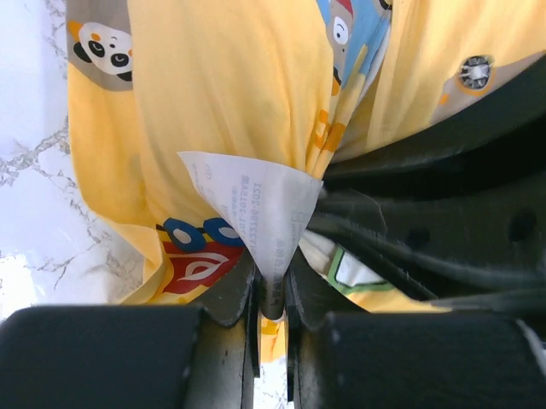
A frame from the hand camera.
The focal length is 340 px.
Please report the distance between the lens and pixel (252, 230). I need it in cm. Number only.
10

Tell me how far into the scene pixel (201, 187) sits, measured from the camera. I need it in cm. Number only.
11

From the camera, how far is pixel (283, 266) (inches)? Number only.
4

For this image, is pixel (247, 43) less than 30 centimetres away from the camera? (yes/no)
yes

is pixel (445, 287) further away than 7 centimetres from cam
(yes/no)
yes

